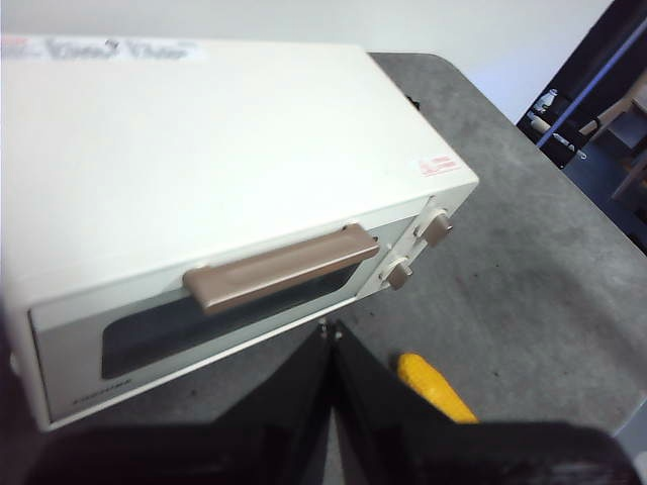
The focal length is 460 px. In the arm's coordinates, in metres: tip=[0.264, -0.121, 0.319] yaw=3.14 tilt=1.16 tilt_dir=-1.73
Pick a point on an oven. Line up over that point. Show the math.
Oven: pixel (202, 151)
Where the gripper would land: (251, 478)
Error right in the picture ≈ -0.058 m
Error up in the picture ≈ 0.196 m
Picture right, in the arm's axes = (cos(yaw), sin(yaw)) = (cos(3.14), sin(3.14)) = (-1.000, 0.002)
Picture up, in the arm's axes = (-sin(yaw), cos(yaw)) = (-0.002, -1.000)
Move = error right × picture right + error up × picture up = -0.058 × (-1.000, 0.002) + 0.196 × (-0.002, -1.000) = (0.058, -0.196) m
Target = tip + move = (0.264, -0.121) + (0.058, -0.196) = (0.322, -0.317) m
Length of the move = √(0.058² + (-0.196)²) = 0.204 m
Lined up already (within 0.02 m)? 0.204 ≥ 0.02, so no
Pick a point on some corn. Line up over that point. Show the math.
Corn: pixel (434, 389)
Where the gripper would land: (251, 478)
Error right in the picture ≈ 0.204 m
Error up in the picture ≈ 0.151 m
Picture right, in the arm's axes = (cos(yaw), sin(yaw)) = (cos(3.14), sin(3.14)) = (-1.000, 0.002)
Picture up, in the arm's axes = (-sin(yaw), cos(yaw)) = (-0.002, -1.000)
Move = error right × picture right + error up × picture up = 0.204 × (-1.000, 0.002) + 0.151 × (-0.002, -1.000) = (-0.204, -0.151) m
Target = tip + move = (0.264, -0.121) + (-0.204, -0.151) = (0.060, -0.272) m
Length of the move = √((-0.204)² + (-0.151)²) = 0.254 m
Lined up already (within 0.02 m)? 0.254 ≥ 0.02, so no
